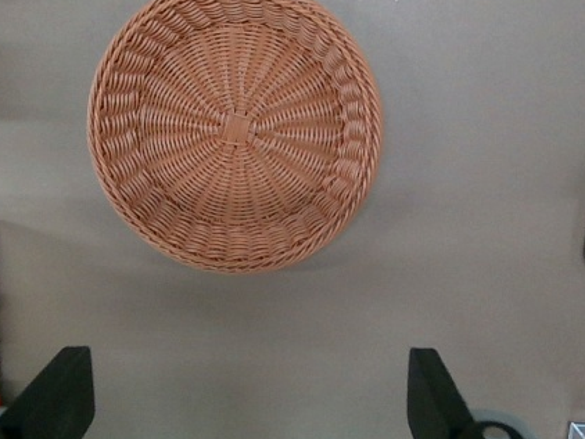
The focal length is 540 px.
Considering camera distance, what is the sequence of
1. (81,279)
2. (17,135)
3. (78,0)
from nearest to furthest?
(78,0)
(17,135)
(81,279)

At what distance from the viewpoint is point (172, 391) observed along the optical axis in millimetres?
668

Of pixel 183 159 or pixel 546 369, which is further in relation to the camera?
pixel 546 369

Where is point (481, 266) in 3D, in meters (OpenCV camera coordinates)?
(0.216, 0.053, 0.616)

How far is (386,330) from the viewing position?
0.639m

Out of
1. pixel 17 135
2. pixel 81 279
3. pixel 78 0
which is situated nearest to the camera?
pixel 78 0

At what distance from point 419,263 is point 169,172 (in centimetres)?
29.8

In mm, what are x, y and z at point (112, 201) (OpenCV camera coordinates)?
(-185, -19, 554)

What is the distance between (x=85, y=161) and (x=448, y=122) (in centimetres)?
40.2

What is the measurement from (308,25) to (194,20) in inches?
4.58

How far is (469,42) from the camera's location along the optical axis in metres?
0.552

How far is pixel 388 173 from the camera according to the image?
1.937 ft

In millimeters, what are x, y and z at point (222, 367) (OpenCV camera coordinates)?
(-84, 177, 658)

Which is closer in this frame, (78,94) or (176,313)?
(78,94)

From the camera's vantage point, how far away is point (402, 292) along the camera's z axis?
626 millimetres

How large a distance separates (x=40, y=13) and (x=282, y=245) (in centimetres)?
35.6

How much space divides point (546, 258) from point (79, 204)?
53.4 cm

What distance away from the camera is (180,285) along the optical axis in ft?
2.073

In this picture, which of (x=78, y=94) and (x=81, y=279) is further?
(x=81, y=279)

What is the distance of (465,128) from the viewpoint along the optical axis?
57.5 centimetres

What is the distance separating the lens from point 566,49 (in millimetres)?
551

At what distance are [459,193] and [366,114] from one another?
0.495ft

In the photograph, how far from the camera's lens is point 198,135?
0.575 metres
